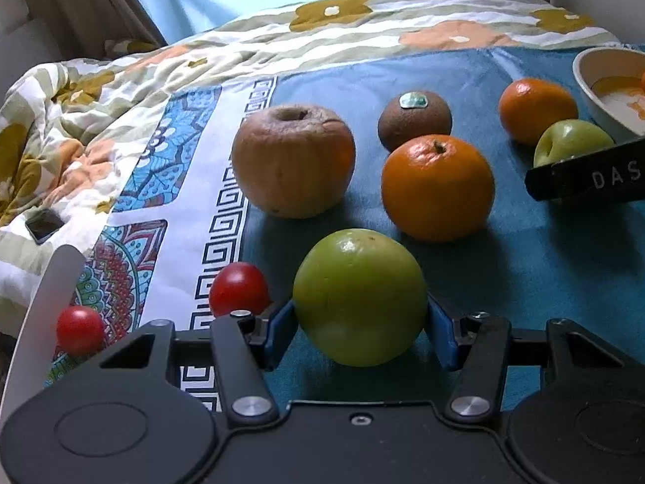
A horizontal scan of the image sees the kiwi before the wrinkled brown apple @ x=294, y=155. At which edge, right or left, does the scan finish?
Left.

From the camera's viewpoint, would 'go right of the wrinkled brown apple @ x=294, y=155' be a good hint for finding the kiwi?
Yes.

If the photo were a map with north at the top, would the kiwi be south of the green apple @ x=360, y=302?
No.

